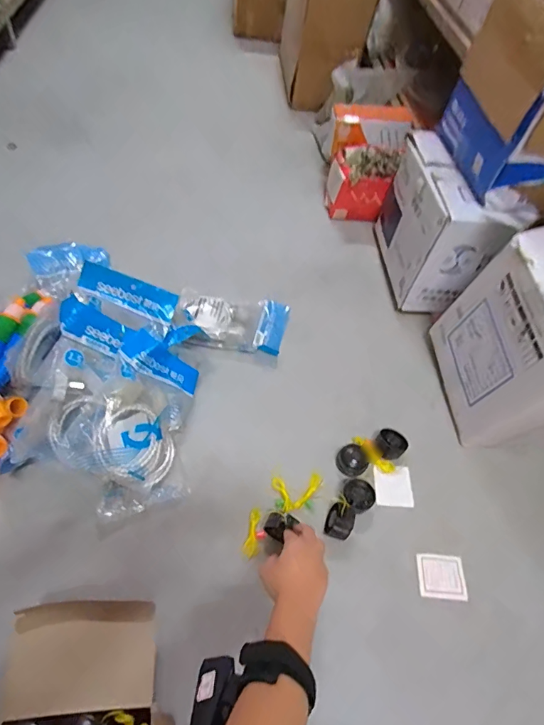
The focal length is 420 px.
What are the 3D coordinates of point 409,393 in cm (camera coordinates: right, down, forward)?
(25.5, 6.4, 79.7)

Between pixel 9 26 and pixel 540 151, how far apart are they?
164.9 centimetres

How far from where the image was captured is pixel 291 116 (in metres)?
1.384

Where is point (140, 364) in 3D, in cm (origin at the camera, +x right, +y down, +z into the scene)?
(-20.2, 0.7, 63.0)

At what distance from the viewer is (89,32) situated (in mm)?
1044

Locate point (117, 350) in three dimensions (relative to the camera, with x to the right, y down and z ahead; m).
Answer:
(-0.233, -0.015, 0.621)

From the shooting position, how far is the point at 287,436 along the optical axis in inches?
29.07

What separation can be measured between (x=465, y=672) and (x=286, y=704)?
0.372 meters

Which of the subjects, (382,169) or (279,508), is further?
(382,169)

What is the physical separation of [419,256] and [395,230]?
0.146 m

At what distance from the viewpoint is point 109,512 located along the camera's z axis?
572mm

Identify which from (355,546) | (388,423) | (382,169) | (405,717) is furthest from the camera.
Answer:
(382,169)

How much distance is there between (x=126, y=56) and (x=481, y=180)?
3.038ft

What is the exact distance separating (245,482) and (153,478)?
0.462 feet

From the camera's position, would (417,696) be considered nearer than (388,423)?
Yes

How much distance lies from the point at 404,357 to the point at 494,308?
0.660 ft

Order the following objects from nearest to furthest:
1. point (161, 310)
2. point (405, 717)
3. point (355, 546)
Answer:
point (405, 717)
point (355, 546)
point (161, 310)

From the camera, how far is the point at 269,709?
0.893ft

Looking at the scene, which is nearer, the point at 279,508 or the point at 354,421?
the point at 279,508

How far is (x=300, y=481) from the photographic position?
2.239 ft

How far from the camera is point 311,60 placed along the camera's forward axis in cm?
127.0

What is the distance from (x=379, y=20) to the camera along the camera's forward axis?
1.302 metres

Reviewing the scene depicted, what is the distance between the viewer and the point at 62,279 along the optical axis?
802mm
